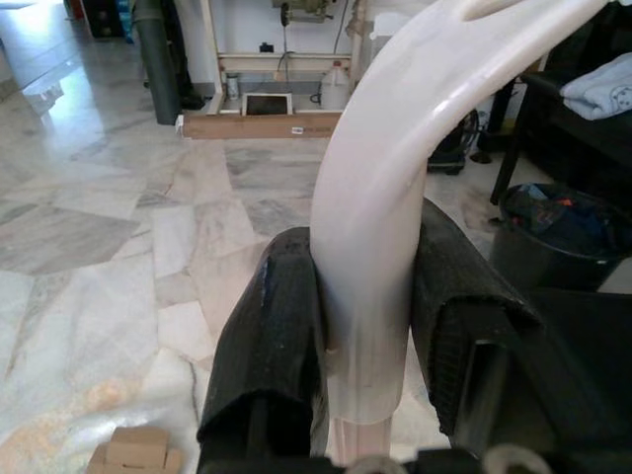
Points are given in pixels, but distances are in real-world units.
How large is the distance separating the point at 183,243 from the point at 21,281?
1.345ft

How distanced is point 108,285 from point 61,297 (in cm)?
10.7

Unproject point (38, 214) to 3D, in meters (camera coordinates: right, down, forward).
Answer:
(-0.886, -0.050, 1.264)

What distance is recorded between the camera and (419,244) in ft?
0.244

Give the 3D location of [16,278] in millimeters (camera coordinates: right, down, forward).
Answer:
(-782, 126, 1036)

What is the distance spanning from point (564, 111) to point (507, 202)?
343 millimetres

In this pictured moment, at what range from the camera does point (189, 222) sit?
126.2 centimetres

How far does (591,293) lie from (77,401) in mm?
1021

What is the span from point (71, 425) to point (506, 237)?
0.979m

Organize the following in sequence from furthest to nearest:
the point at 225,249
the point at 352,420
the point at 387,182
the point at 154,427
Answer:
the point at 225,249 > the point at 154,427 > the point at 352,420 > the point at 387,182

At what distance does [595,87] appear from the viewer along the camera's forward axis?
936mm

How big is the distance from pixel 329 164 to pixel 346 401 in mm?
59

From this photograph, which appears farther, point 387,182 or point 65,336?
point 65,336

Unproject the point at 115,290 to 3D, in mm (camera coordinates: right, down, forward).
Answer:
(-515, 154, 1016)

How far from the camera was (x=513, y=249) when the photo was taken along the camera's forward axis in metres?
0.906

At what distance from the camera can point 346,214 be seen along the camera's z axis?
2.61 inches

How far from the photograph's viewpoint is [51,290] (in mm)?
1009

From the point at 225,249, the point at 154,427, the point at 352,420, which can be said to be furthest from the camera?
the point at 225,249

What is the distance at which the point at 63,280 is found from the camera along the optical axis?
3.406 ft

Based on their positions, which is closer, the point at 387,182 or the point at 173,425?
the point at 387,182

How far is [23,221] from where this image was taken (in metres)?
1.233

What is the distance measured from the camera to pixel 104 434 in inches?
28.44

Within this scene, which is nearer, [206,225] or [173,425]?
[173,425]
